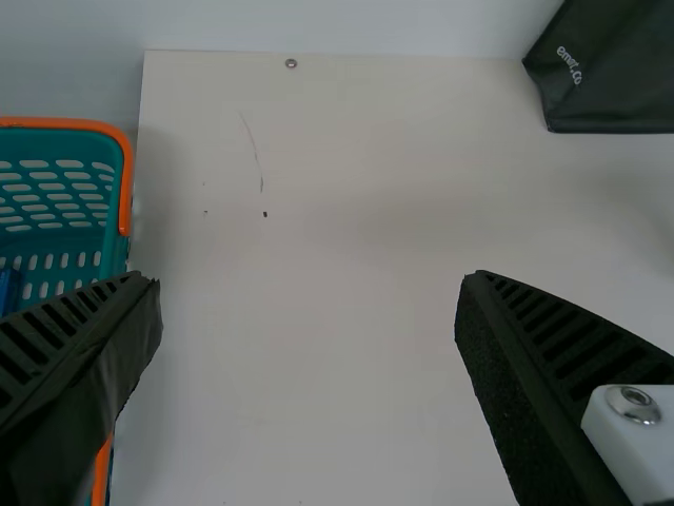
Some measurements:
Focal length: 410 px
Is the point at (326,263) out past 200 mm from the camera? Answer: yes
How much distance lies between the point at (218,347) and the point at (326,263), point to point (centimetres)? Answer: Around 12.6 cm, point to point.
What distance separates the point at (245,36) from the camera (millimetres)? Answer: I'd say 478 mm.
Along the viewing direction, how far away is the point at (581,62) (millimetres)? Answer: Its depth is about 470 mm.
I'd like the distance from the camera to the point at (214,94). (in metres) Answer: 0.466 m from the camera.
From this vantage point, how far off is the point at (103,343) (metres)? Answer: Maybe 0.083 m.
